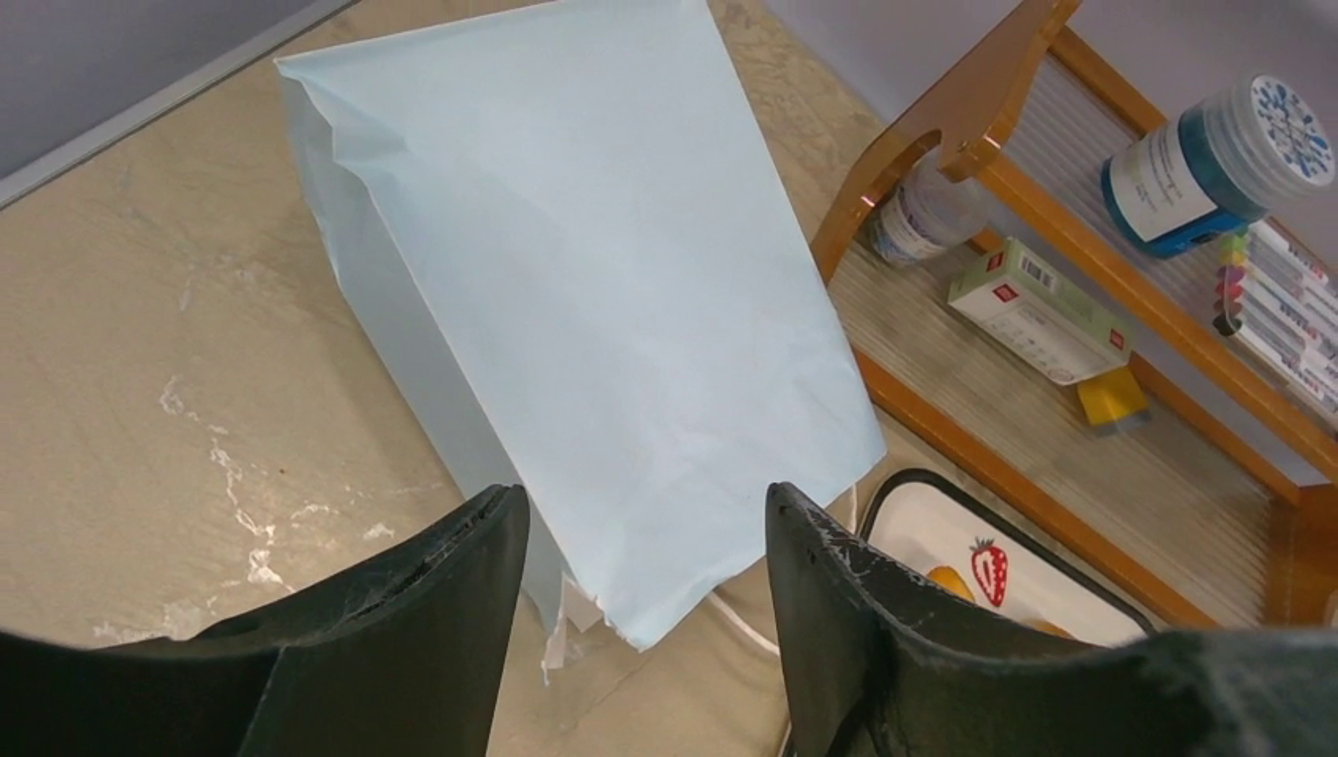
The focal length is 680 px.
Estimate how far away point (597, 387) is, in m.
0.276
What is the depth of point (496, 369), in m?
0.258
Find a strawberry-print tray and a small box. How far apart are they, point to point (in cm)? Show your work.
Strawberry-print tray: pixel (931, 527), depth: about 43.5 cm
Small box: pixel (1024, 303), depth: about 45.1 cm
Offset across the image: about 16.1 cm
Depth offset = 45.1 - 43.5 = 1.6 cm
Distance = sqrt(offset across the image^2 + depth offset^2) = sqrt(16.1^2 + 1.6^2) = 16.2 cm
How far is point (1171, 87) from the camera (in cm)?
41.8
